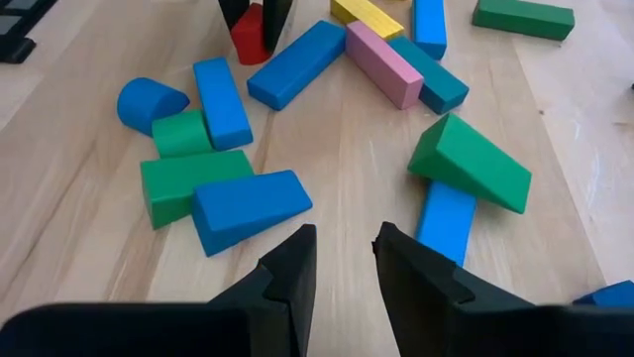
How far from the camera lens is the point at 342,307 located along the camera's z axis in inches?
6.25

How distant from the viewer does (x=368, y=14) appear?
26.4 cm

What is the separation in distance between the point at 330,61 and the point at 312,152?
3.39 inches

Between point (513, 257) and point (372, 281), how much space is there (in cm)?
7.8

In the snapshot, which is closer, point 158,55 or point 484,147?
point 484,147

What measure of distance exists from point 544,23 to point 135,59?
1.109ft

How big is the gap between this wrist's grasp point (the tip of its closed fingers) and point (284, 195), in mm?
82

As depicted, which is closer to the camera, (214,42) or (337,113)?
(337,113)

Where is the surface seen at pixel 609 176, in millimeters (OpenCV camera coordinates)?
(181, -3, 198)

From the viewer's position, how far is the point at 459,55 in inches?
10.23

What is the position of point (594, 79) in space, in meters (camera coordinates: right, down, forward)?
(0.211, -0.078, 0.243)

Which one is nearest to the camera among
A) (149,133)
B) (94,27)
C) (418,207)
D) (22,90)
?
(418,207)

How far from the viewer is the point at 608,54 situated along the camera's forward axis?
259mm

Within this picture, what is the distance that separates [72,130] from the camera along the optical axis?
0.724 ft

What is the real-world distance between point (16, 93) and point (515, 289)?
1.179 feet

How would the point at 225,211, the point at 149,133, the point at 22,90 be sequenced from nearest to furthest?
the point at 225,211 < the point at 149,133 < the point at 22,90

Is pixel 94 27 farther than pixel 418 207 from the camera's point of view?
Yes

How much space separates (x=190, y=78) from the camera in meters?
0.25

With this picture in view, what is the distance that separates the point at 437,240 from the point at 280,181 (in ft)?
0.30

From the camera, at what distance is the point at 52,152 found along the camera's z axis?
21.0cm

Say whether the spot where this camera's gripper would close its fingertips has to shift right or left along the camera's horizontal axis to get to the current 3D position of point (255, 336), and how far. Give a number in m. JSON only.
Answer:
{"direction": "left", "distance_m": 0.018}

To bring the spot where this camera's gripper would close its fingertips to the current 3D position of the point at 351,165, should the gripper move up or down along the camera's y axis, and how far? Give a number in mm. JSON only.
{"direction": "up", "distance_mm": 29}

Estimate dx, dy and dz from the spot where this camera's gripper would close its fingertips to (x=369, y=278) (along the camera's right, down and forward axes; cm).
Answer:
(1.5, 3.2, 5.7)

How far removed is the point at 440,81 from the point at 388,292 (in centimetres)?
17.8

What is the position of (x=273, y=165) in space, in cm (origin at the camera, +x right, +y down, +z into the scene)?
(-2.9, -1.0, 20.4)

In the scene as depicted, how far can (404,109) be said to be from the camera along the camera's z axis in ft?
0.75

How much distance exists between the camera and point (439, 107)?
0.22 m
